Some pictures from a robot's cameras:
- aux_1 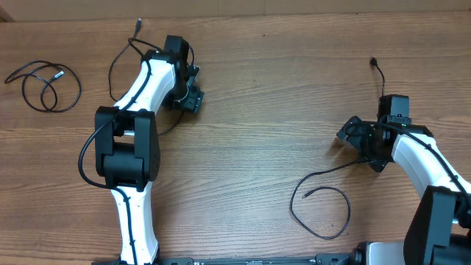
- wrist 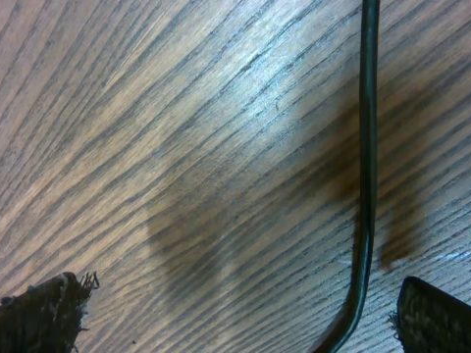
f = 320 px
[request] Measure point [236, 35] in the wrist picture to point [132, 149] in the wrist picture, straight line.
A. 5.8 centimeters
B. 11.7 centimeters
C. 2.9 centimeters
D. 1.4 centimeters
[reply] A
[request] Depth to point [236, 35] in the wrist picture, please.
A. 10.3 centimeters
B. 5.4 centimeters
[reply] A
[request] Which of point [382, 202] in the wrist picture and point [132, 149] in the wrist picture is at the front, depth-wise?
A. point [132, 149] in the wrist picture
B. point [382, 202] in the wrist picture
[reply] B
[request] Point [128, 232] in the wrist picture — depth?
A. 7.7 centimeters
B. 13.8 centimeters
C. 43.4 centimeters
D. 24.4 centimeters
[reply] B
